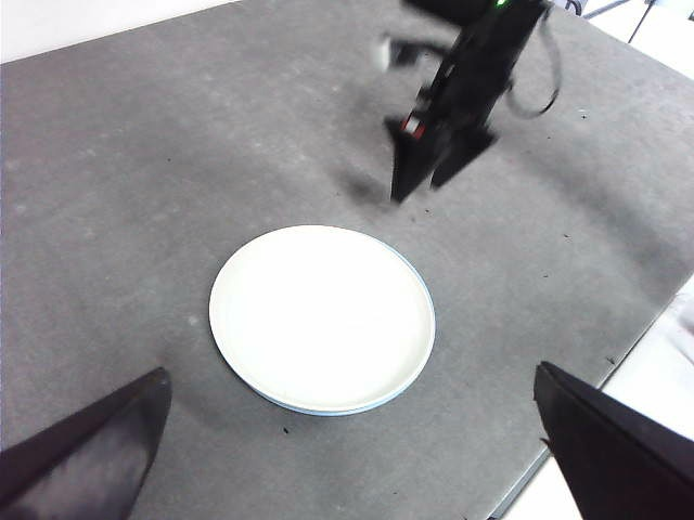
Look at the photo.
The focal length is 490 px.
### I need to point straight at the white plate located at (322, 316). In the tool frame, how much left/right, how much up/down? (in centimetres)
3.3cm left, 14.8cm down

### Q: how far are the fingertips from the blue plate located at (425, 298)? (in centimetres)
37.4cm

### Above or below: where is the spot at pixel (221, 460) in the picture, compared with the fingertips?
below

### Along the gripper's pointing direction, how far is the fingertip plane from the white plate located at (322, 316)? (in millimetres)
323mm

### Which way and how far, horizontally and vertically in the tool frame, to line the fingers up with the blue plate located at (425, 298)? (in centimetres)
6.9cm right, 13.6cm down

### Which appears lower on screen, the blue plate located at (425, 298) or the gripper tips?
the gripper tips

